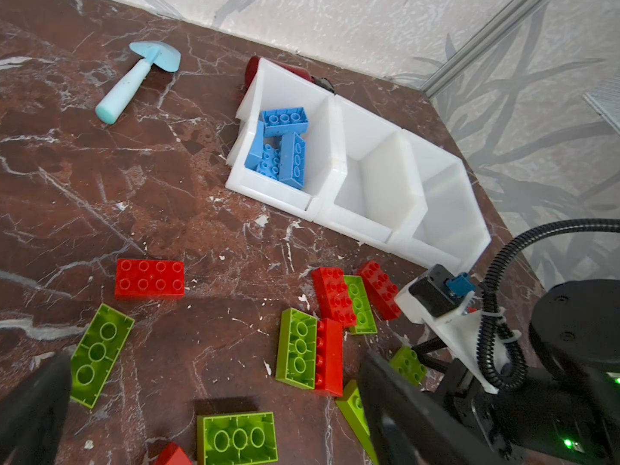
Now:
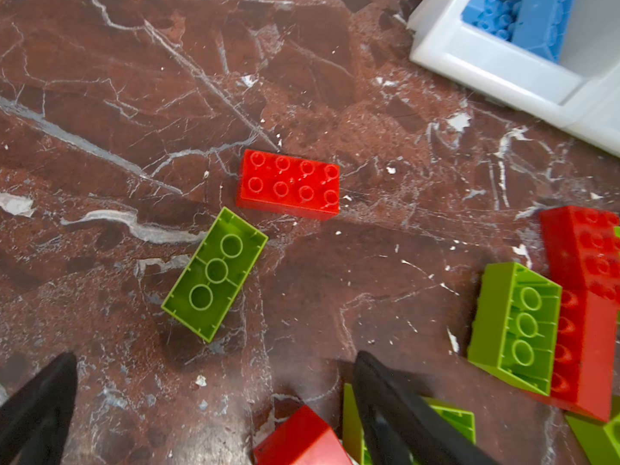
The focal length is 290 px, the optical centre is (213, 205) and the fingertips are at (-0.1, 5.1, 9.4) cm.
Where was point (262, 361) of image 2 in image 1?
[137, 415]
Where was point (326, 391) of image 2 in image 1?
[186, 426]
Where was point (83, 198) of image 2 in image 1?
out of view
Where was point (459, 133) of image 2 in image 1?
[262, 228]
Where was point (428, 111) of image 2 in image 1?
[243, 215]
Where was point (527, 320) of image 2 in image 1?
[301, 343]
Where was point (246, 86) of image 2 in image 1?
[119, 210]
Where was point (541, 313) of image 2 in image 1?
[308, 337]
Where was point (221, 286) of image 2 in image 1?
[101, 363]
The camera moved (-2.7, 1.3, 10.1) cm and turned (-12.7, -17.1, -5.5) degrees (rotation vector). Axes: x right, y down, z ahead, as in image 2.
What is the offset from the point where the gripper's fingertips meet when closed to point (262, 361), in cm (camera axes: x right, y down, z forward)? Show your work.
In image 1: (137, 415)
Lens distortion: small
Without the rotation = (137, 415) rotated by (12.7, 17.1, 5.5) degrees = (215, 321)
Disparity in x = 215 - 262 = -47 px
Pixels from centre = 215 - 213 = 2 px
Depth = (focal length * move right - pixels from centre * move ahead) / disparity = (290 * (-2.7) - 2 * 10.1) / (-47) = (-783 - 20.2) / (-47) = -803.2 / (-47) = 17.1 cm
Right of the camera: about 2.9 cm
Down from the camera: about 8.6 cm
From the fingertips = (right, down, depth) - fingertips = (2.9, 8.6, 17.1) - (-0.1, 5.1, 9.4) = (3.0, 3.5, 7.7) cm
Is that point where the fingertips would close? no
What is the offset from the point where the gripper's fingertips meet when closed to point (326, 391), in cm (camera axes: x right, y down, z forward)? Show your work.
In image 1: (186, 426)
Lens distortion: small
Without the rotation = (186, 426) rotated by (12.7, 17.1, 5.5) degrees = (256, 340)
Disparity in x = 256 - 326 = -70 px
Pixels from centre = 256 - 213 = 43 px
Depth = (focal length * move right - pixels from centre * move ahead) / disparity = (290 * (-2.7) - 43 * 10.1) / (-70) = (-783 - 434.3) / (-70) = -1217.3 / (-70) = 17.4 cm
Right of the camera: about 6.8 cm
Down from the camera: about 10.4 cm
From the fingertips = (right, down, depth) - fingertips = (6.8, 10.4, 17.4) - (-0.1, 5.1, 9.4) = (6.9, 5.3, 8.0) cm
Is that point where the fingertips would close? no
